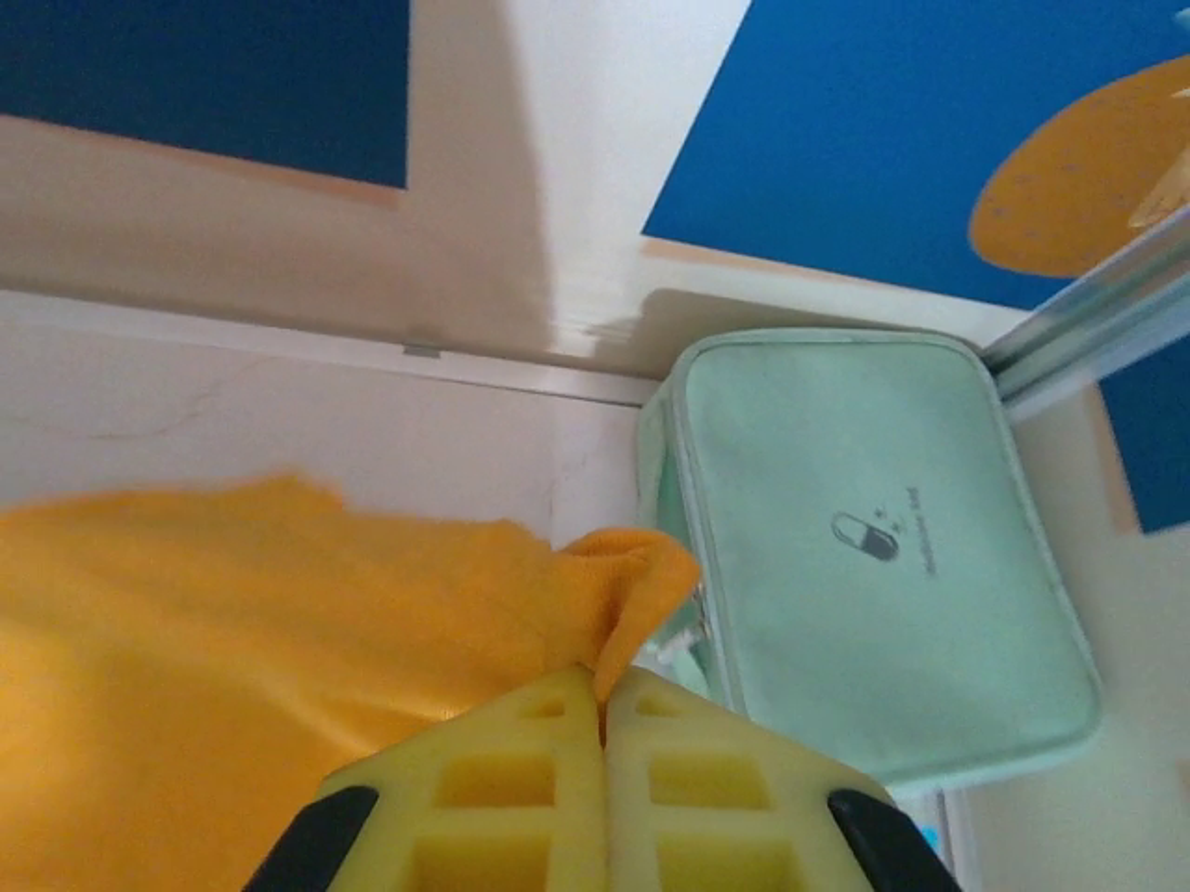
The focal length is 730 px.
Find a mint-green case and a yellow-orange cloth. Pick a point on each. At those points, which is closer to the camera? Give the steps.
Mint-green case: at (882, 614), depth ≈ 38.5 cm
Yellow-orange cloth: at (209, 649), depth ≈ 34.5 cm
Comparison: 34.5 < 38.5
Closer to the camera: yellow-orange cloth
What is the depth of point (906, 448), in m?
0.428
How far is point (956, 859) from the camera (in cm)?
46.5
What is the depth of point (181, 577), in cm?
35.7
